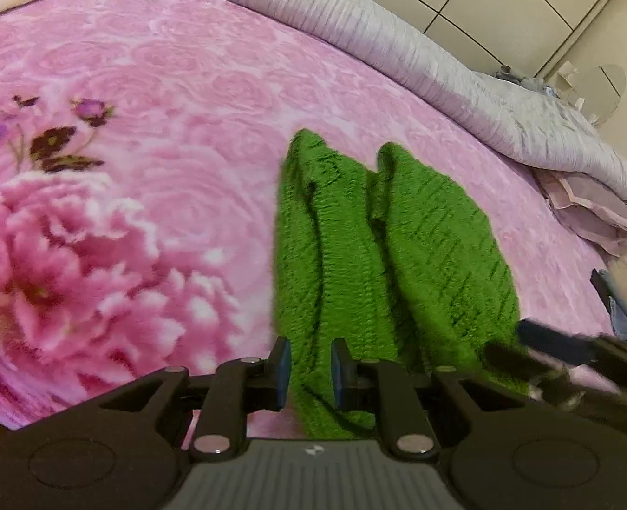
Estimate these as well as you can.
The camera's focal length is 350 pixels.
Find the distance between pixel x=162, y=383 and the camera. [cm] Reply in plain English.
From the lens, pixel x=162, y=383 is about 8.2 cm away.

Find the distance between pixel x=266, y=326 and the camera. [cm] Reply in plain English.
From the lens, pixel x=266, y=326 is about 21.0 cm away.

Find the distance between pixel x=535, y=76 and the camera. [cm] Reply in plain English.
From the lens, pixel x=535, y=76 is about 174.8 cm away.

Find the distance between pixel x=358, y=401 and the camera. [cm] Reply in plain English.
From the lens, pixel x=358, y=401 is about 9.5 cm away.

Find the distance between pixel x=479, y=52 and the camera. [cm] Reply in plain English.
From the lens, pixel x=479, y=52 is about 174.1 cm away.

Find the distance between pixel x=214, y=16 and the camera. [cm] Reply in plain English.
From the lens, pixel x=214, y=16 is about 52.4 cm away.

Work out how far pixel x=542, y=493 is from the camera's viewpoint. [cm] Reply in plain English.
In this image, the depth of pixel x=542, y=493 is roughly 3.8 cm.

